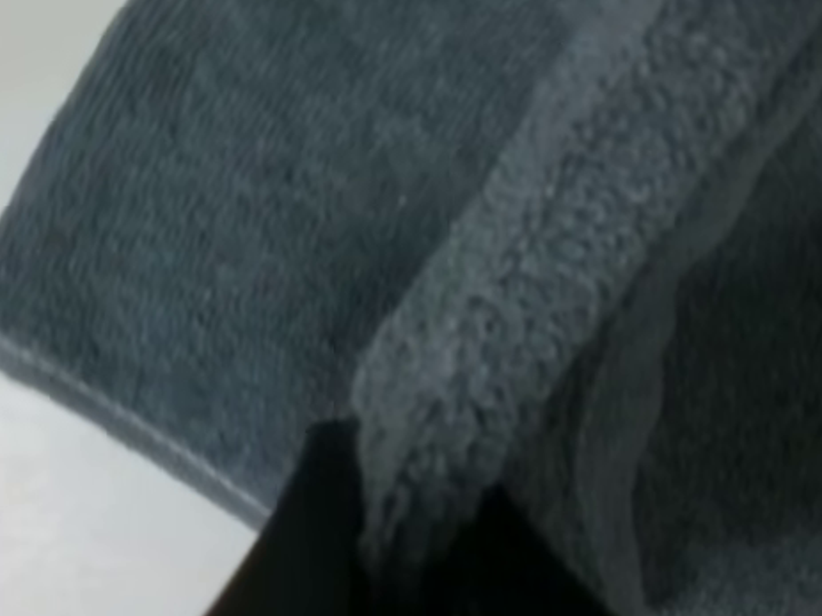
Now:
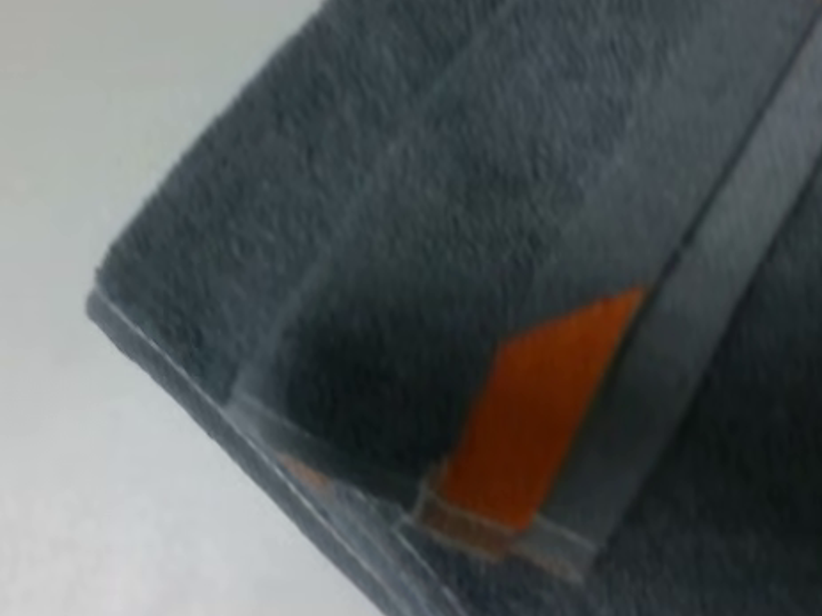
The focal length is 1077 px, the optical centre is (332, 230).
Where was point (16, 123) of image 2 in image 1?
out of view
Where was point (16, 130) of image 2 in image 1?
out of view
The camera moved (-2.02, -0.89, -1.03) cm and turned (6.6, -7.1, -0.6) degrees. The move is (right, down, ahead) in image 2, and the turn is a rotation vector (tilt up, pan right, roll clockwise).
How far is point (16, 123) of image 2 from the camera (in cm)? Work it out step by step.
Same point in image 1: out of view, so can't triangulate
Depth ≈ 25.4 cm
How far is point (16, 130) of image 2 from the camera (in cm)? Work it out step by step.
Same point in image 1: out of view, so can't triangulate
Depth ≈ 25.4 cm
